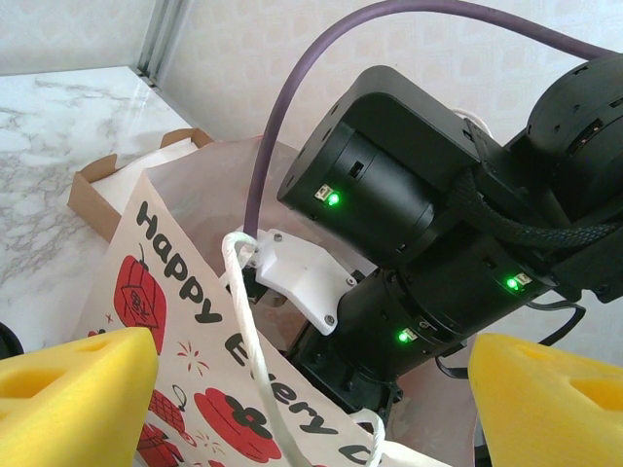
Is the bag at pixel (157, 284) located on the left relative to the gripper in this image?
Yes
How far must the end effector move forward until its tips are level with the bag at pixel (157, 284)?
8 cm
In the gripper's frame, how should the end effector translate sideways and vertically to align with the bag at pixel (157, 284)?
Left by 8 cm; down by 5 cm
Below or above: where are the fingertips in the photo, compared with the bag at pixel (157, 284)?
Below
